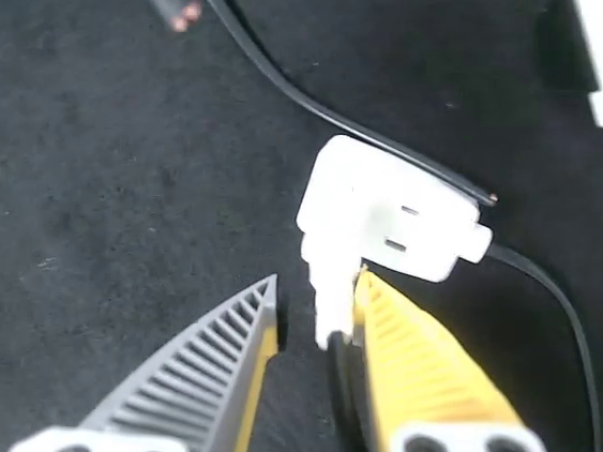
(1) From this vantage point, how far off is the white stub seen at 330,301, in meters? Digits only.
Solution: 0.122
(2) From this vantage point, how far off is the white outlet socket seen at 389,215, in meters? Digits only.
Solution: 0.139
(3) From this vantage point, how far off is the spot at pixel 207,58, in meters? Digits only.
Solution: 0.160
